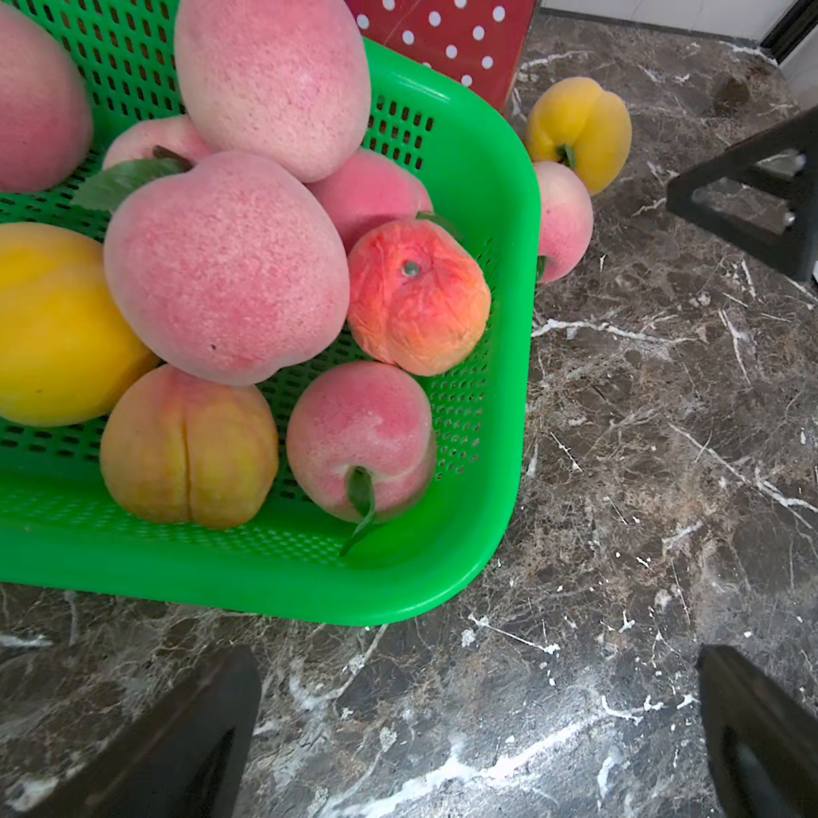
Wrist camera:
if the hand moves 6.5 cm straight ahead, does it still fall short of the pink peach at pixel (358,421)
a) Yes
b) No
a
The pink peach at pixel (358,421): left or right of the hand?
a) right
b) left
b
I need to know whether the green basket at pixel (9,526) is less than 20 cm from the hand's fingertips.
a) Yes
b) No
a
